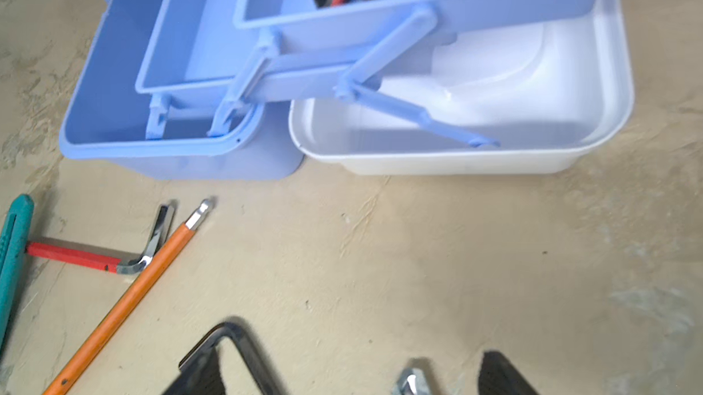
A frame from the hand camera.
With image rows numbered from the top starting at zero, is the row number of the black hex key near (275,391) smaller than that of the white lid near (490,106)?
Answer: No
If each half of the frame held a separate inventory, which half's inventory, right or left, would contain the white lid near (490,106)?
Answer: Right
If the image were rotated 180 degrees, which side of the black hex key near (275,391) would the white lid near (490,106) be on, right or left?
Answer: Left
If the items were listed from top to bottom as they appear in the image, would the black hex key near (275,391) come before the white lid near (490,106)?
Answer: No
